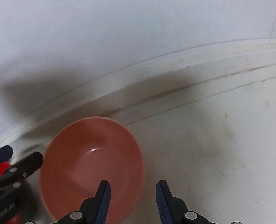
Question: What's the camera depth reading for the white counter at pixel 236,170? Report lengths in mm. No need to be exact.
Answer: 149

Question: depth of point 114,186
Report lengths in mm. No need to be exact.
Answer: 166

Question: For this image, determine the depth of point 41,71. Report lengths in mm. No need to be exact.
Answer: 171

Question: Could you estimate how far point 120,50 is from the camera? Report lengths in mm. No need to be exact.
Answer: 186

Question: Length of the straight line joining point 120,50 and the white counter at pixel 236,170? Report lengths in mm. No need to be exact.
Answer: 193

